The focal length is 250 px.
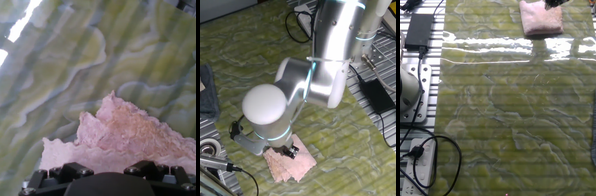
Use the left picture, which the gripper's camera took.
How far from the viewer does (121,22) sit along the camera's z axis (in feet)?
0.912

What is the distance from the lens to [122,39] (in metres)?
0.277

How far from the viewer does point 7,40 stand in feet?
0.907

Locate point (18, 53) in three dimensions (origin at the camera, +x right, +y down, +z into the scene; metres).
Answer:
(-0.087, -0.049, 0.276)

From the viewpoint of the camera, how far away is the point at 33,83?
0.275 m

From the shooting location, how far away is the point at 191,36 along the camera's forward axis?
0.277 metres

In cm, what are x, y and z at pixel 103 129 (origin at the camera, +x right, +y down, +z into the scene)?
(0.5, 3.2, 25.3)

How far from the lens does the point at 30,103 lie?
0.274 meters

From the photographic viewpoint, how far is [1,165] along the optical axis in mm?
271

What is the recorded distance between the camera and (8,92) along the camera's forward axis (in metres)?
0.274

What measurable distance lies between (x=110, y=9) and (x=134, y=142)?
0.150 m

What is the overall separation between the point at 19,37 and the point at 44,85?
0.059m

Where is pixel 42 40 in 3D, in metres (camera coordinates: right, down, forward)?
(-0.062, -0.064, 0.277)

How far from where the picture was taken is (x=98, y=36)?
10.91 inches

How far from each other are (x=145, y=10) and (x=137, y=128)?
5.34 inches

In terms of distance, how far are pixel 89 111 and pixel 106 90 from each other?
0.031 metres

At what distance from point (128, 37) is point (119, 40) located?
1.1cm

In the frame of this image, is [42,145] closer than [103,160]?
No

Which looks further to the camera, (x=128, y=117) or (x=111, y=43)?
(x=111, y=43)

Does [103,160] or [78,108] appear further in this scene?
[78,108]

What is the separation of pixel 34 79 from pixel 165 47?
15.1 cm
